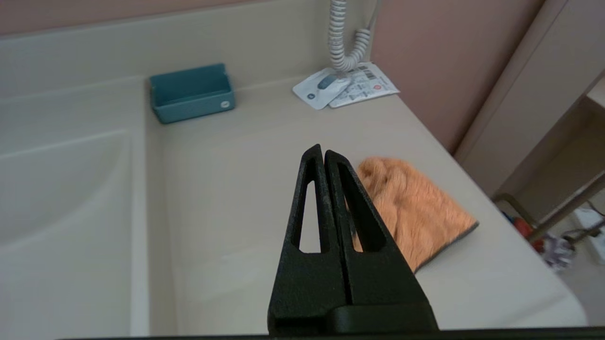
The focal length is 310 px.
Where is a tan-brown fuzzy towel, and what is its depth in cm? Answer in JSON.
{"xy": [427, 221], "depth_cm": 31.3}
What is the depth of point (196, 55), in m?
0.43
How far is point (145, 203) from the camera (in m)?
0.30
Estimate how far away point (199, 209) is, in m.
0.36
